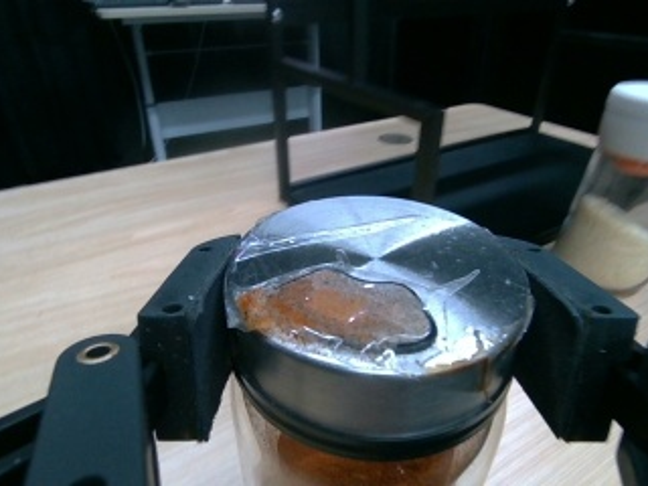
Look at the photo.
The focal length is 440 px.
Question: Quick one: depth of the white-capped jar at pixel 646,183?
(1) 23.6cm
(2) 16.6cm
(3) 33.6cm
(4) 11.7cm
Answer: 1

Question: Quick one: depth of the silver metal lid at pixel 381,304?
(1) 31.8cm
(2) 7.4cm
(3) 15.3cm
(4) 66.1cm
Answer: 2

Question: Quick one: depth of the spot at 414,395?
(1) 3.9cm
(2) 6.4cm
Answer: 2

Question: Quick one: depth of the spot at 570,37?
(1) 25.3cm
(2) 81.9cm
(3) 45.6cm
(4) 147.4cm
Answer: 3

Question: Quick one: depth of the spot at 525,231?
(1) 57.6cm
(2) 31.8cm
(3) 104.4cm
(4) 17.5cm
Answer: 2

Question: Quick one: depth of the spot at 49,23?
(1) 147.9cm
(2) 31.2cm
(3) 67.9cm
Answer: 1

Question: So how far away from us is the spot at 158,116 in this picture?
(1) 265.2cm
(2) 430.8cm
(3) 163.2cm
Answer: 3

